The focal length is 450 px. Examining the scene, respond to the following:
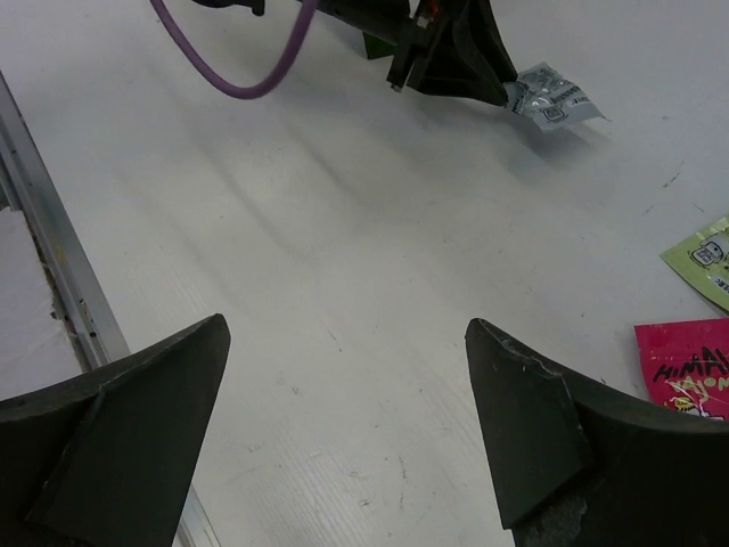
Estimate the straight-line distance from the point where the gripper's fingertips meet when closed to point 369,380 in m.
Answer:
0.215

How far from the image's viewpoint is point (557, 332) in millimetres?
346

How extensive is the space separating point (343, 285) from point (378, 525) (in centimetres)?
18.8

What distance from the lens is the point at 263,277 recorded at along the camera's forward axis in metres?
0.406

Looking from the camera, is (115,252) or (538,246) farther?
(115,252)

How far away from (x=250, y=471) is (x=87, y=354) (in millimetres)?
199

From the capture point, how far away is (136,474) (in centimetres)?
9.2

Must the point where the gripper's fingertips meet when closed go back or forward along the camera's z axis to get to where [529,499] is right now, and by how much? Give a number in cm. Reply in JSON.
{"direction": "back", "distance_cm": 5.4}

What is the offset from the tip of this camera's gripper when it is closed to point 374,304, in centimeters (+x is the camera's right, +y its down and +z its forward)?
(1.4, 0.4, 22.9)

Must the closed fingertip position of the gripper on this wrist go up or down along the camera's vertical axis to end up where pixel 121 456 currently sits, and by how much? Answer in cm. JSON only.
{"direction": "down", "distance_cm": 1.8}

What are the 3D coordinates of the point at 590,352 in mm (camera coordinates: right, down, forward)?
(171, 55, 336)

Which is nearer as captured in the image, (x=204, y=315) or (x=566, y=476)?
(x=566, y=476)

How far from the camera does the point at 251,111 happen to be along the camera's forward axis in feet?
1.603

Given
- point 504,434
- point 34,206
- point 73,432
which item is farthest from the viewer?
point 34,206

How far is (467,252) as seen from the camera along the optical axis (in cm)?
38.4

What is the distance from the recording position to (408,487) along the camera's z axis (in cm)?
32.0

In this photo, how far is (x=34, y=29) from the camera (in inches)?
24.26

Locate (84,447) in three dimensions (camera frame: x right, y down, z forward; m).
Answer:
(-0.048, 0.028, 0.075)

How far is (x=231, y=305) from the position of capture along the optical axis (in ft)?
1.312

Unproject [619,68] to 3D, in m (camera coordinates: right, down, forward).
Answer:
(0.250, -0.208, 0.434)

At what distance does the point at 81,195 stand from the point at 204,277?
0.194 meters

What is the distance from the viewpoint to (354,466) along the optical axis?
331 millimetres

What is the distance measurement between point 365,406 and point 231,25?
493 mm

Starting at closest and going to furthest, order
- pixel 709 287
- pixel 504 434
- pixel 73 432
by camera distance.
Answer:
pixel 73 432
pixel 504 434
pixel 709 287

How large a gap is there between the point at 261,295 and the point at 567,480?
34.7cm

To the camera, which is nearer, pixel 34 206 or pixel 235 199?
pixel 235 199

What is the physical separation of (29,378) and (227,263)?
205 mm
